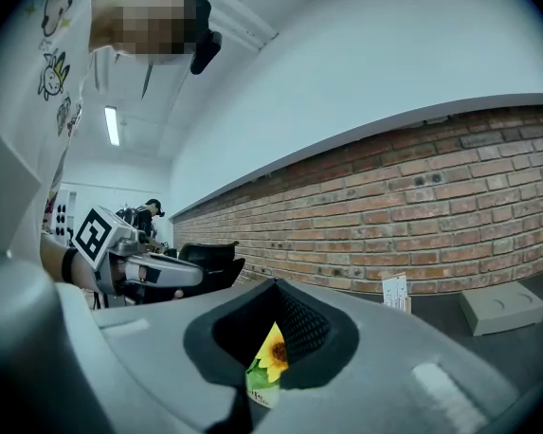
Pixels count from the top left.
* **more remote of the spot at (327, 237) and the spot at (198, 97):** The spot at (198, 97).
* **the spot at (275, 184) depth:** 889 mm.
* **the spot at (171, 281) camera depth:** 136 mm.
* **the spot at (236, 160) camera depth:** 976 mm.
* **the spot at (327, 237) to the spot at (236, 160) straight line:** 793 mm.
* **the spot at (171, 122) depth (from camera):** 2096 mm.
